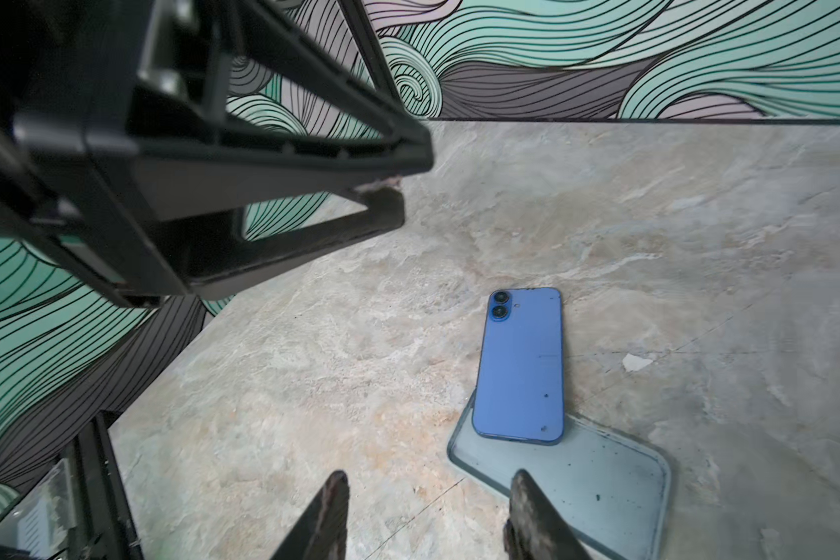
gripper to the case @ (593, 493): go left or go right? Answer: I'm going with right.
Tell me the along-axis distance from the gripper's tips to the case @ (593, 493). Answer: The case @ (593, 493) is 3.6 inches ahead.
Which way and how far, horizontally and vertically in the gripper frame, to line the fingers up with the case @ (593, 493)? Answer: Shift 4.7 inches right and 5.4 inches down.
